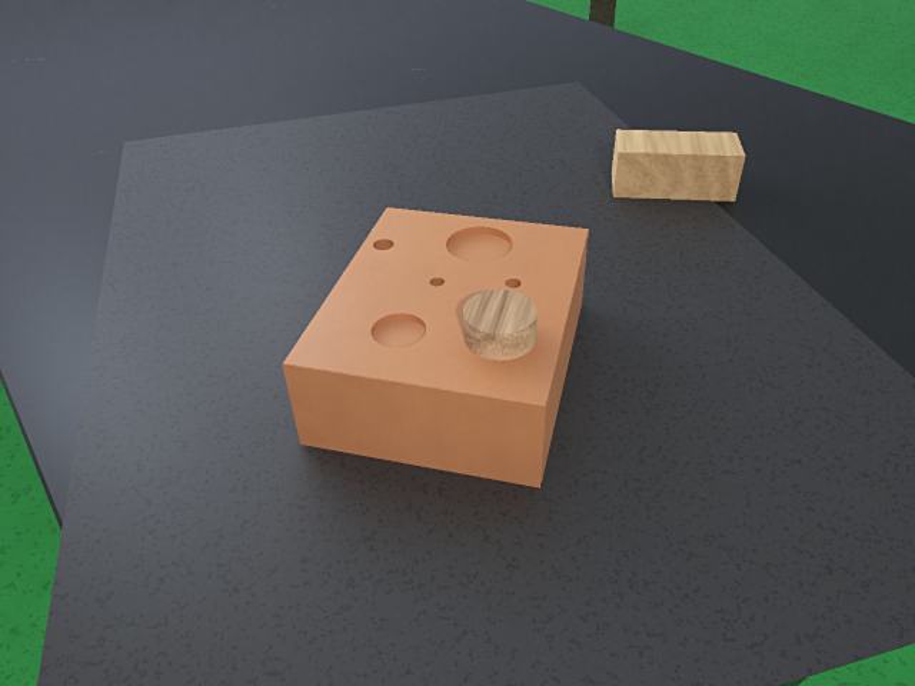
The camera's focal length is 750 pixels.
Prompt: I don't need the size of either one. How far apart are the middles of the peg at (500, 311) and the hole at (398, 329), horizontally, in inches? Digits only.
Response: 2.0

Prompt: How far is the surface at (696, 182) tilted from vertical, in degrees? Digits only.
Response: 0

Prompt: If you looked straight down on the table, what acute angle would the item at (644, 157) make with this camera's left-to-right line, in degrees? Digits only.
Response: 7

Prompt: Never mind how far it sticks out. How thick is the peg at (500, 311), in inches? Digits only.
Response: 1.4

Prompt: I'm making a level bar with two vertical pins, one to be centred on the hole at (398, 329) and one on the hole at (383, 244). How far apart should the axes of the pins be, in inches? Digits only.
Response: 3.2

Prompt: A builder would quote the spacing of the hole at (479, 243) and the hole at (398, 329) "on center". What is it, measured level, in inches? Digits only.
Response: 3.5

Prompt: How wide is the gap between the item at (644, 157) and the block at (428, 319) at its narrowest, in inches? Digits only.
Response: 5.6

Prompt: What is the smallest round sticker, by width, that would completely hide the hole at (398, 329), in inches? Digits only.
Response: 1.1

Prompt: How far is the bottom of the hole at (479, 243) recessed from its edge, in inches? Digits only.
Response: 0.2

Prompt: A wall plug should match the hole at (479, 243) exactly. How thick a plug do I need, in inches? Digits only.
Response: 1.5

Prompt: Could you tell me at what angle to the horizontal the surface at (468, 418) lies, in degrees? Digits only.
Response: 90

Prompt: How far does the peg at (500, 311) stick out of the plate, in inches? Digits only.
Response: 0.6

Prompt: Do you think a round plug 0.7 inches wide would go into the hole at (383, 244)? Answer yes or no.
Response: no

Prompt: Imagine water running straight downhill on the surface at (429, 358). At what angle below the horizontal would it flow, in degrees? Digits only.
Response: 0

